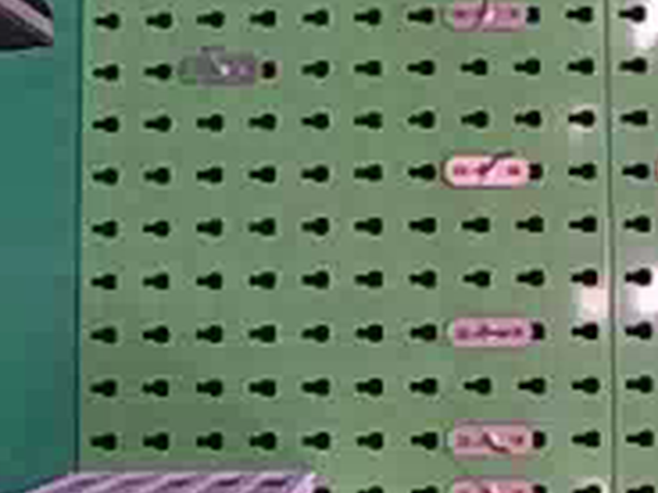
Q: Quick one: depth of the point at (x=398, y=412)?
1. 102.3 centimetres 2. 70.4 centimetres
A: 2
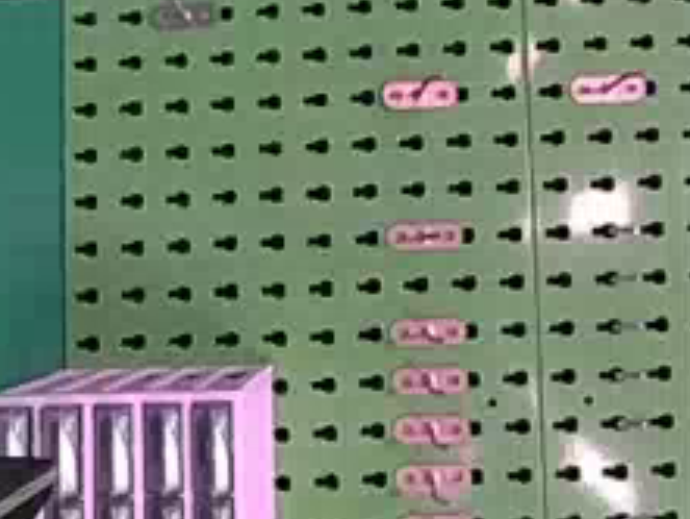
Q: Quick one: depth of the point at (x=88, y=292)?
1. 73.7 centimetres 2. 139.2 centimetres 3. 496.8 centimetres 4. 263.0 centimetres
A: 1
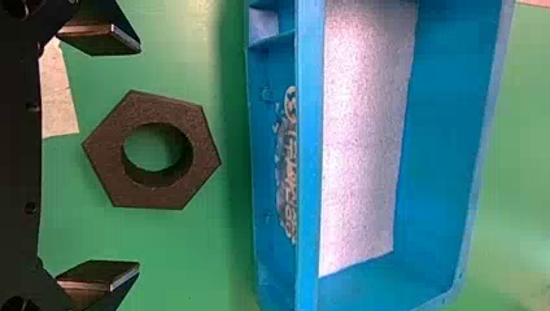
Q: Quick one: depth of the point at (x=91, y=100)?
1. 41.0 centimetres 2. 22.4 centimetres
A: 2
